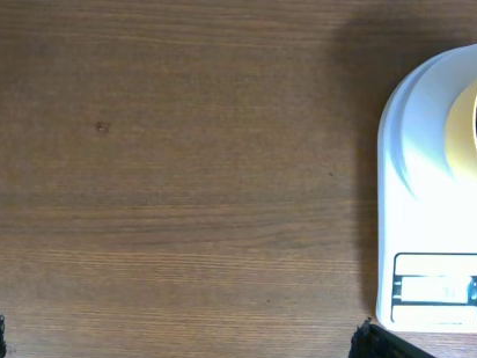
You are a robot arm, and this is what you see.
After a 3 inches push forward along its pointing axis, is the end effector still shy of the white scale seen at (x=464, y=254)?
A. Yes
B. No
A.

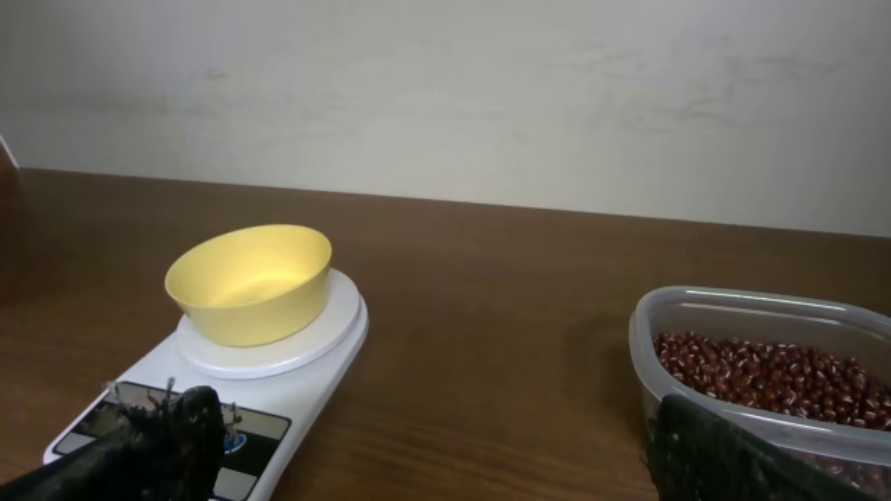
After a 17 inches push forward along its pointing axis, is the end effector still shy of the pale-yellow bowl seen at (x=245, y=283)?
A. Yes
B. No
B.

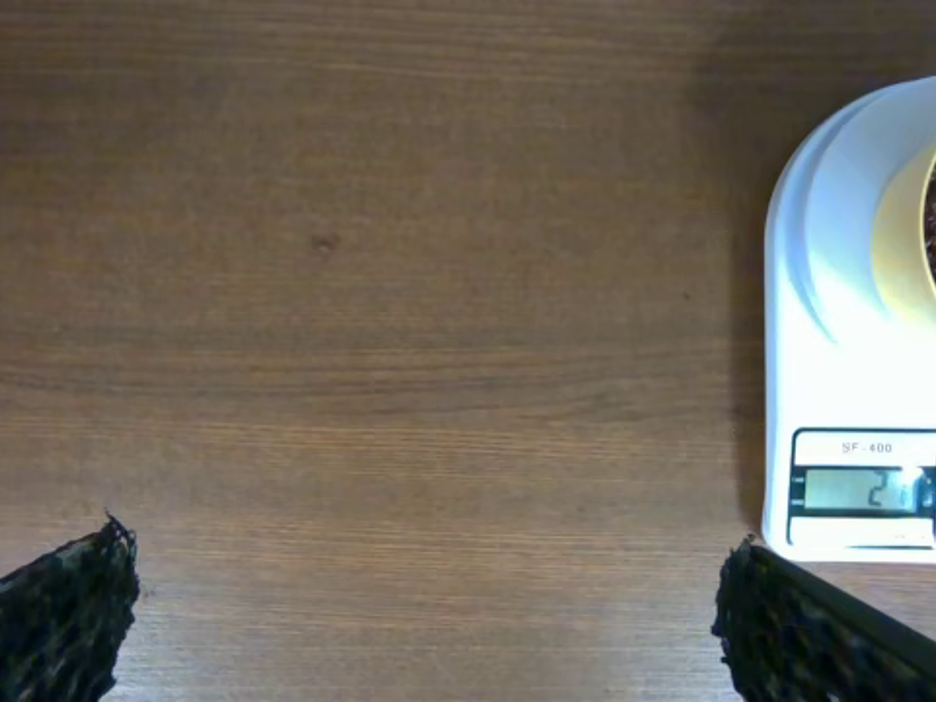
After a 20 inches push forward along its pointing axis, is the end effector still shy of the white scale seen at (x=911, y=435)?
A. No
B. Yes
A.

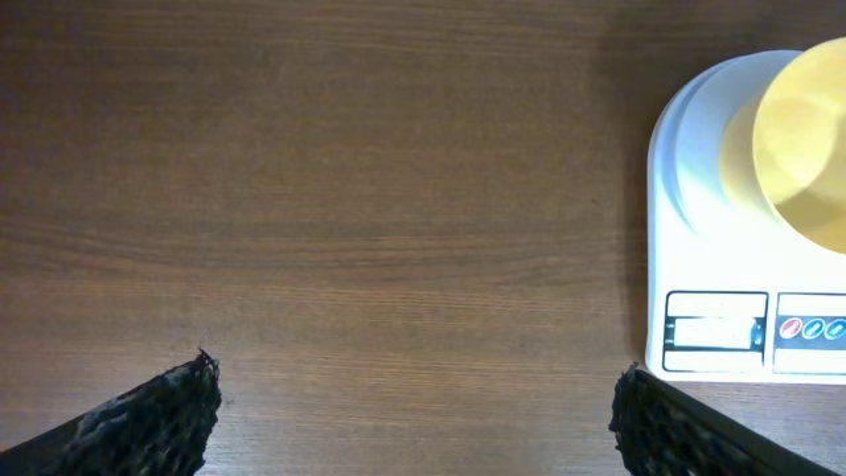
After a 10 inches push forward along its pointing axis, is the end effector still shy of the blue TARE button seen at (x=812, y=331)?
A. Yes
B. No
B.

